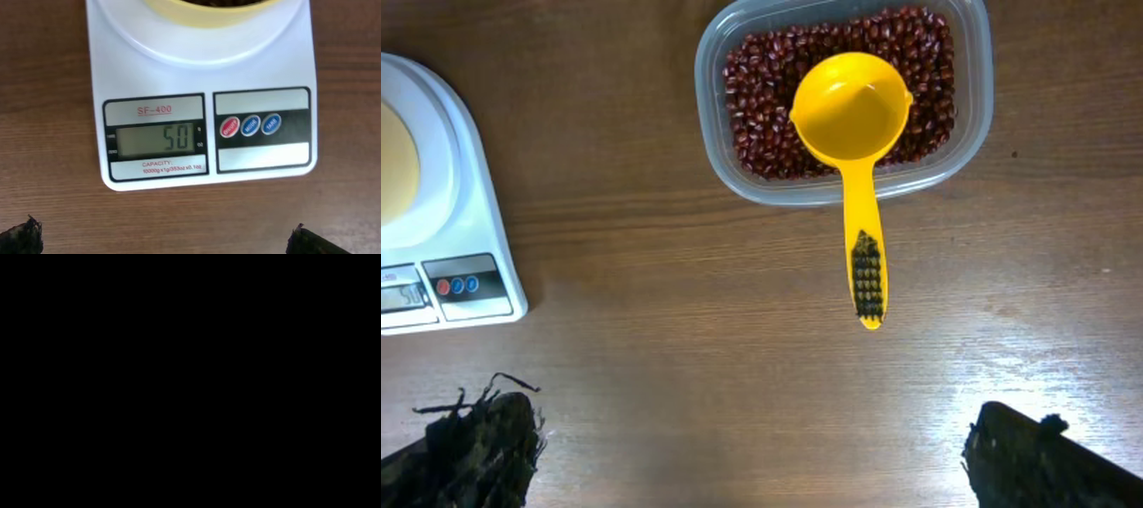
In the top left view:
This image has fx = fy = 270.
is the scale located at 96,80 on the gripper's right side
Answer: No.
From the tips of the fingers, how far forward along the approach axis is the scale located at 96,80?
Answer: ~10.6 cm.
